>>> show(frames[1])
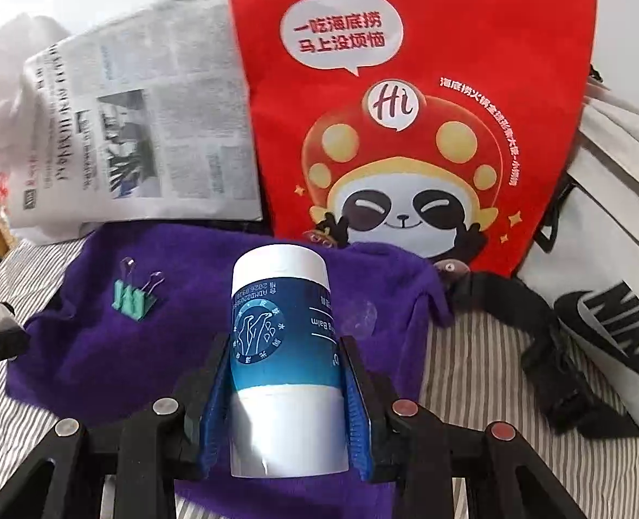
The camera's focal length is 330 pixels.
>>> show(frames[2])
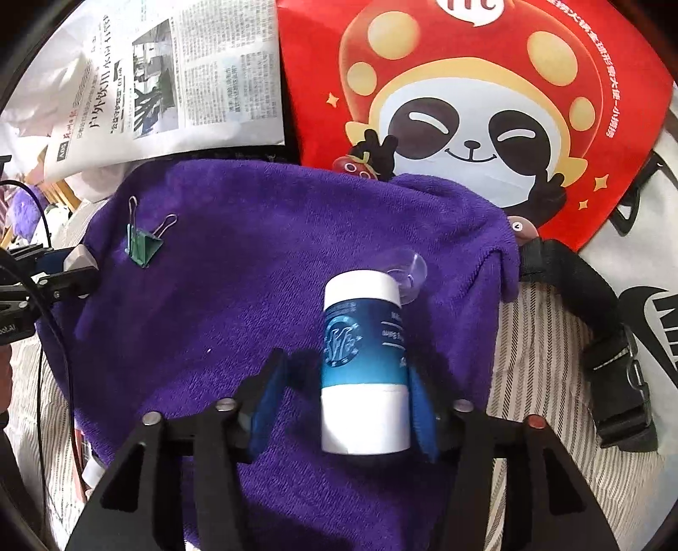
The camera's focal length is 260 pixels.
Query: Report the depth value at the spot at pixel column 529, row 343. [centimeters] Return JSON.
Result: {"value_cm": 12.9}
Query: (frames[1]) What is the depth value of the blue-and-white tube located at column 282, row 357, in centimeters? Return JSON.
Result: {"value_cm": 8.9}
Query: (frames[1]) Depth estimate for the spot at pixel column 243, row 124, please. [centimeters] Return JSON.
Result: {"value_cm": 22.8}
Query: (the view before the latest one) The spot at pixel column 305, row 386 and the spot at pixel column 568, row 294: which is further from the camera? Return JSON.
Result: {"value": "spot at pixel column 568, row 294"}
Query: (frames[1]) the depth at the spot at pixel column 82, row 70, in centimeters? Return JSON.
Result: {"value_cm": 20.9}
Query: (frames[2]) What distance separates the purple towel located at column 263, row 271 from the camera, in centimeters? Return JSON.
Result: {"value_cm": 15.2}
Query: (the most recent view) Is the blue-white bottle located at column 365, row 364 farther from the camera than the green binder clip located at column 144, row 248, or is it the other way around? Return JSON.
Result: {"value": "green binder clip"}
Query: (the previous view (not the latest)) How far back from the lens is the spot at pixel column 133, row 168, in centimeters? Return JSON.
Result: {"value_cm": 26.4}
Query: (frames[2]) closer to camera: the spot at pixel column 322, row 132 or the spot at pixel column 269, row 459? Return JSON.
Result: {"value": "spot at pixel column 269, row 459"}
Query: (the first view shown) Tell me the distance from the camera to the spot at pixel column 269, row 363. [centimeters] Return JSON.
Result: {"value_cm": 8.8}
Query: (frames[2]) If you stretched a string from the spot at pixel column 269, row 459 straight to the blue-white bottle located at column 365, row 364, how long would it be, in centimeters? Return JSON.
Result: {"value_cm": 7.0}
